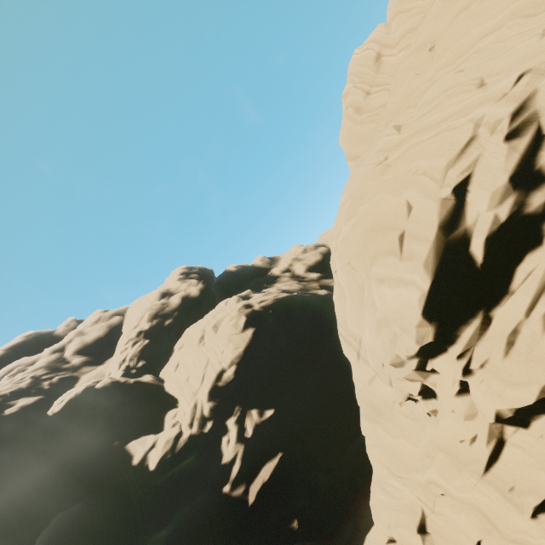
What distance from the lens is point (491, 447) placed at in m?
12.1

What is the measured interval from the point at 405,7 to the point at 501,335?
1005 inches

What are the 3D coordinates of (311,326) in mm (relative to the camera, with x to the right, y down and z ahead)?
(7954, 11100, 55938)

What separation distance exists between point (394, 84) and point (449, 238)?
14.8m

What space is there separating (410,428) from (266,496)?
104 ft

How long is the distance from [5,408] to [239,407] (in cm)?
4835

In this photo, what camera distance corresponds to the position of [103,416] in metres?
53.4

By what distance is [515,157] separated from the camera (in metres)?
9.31

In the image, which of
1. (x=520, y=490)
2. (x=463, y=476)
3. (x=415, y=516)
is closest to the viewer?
(x=520, y=490)

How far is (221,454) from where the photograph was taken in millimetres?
42938

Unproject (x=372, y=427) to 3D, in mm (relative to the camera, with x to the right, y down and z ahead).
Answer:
(7803, 12119, 21250)

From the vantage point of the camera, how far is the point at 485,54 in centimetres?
1234

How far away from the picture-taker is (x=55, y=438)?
4856 cm

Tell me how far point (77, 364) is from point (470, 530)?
82.0 meters

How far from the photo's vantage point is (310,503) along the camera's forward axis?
38750 mm

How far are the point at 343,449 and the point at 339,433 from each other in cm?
209

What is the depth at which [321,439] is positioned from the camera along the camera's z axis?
43375mm

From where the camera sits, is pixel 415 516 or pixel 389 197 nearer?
pixel 389 197

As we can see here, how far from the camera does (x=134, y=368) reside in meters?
59.1

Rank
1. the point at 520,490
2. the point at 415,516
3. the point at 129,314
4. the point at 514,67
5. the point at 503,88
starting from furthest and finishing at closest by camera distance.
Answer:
1. the point at 129,314
2. the point at 415,516
3. the point at 520,490
4. the point at 514,67
5. the point at 503,88

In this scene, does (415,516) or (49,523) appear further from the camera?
(49,523)

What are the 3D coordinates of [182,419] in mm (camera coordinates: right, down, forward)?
(-15413, 25201, 46750)

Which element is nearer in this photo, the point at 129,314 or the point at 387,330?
the point at 387,330
